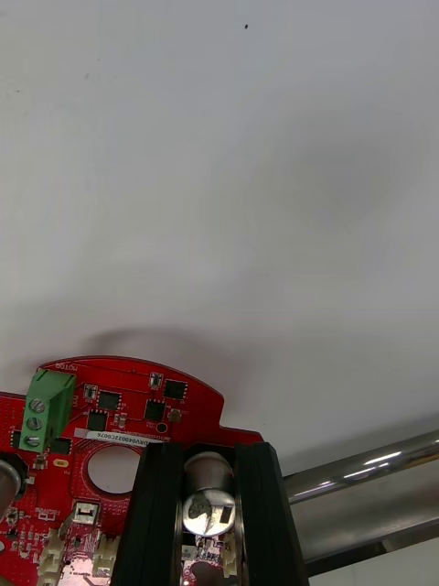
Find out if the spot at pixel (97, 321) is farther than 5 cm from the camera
yes
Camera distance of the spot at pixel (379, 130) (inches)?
Depth: 4.4 in.
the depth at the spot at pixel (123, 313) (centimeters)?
That's 12.2 cm.
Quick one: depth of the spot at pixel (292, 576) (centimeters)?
Roughly 6.5 cm.
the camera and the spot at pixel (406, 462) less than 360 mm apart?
yes
